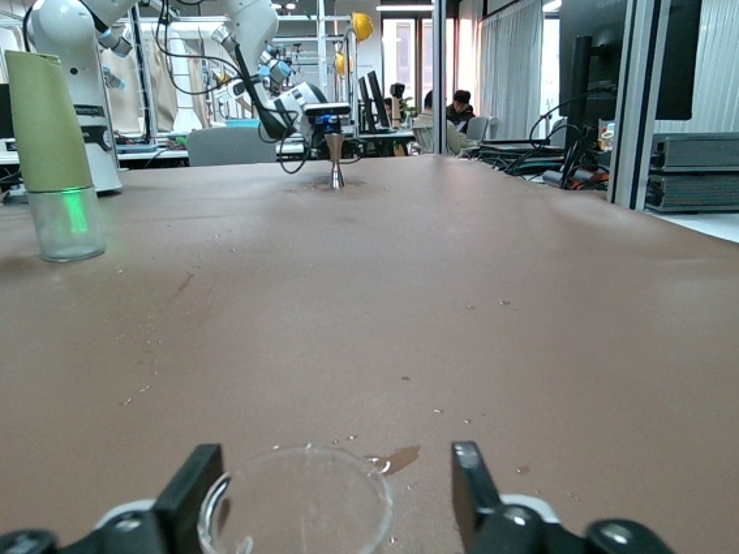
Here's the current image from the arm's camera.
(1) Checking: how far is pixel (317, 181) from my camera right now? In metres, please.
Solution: 1.235 m
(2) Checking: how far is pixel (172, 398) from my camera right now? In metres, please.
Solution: 0.300 m
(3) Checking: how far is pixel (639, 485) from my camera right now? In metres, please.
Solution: 0.217 m
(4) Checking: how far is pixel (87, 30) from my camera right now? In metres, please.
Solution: 1.001 m
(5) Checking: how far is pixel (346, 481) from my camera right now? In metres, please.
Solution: 0.213 m
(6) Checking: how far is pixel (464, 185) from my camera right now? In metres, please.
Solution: 1.082 m
